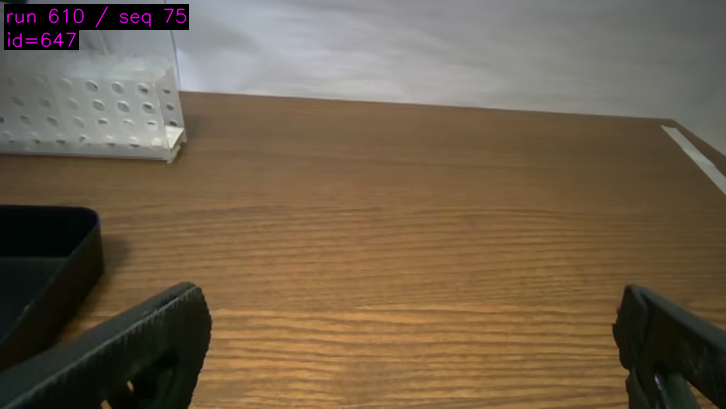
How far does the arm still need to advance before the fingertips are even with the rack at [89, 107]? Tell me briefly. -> It's 29.9 cm.
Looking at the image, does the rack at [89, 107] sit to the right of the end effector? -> no
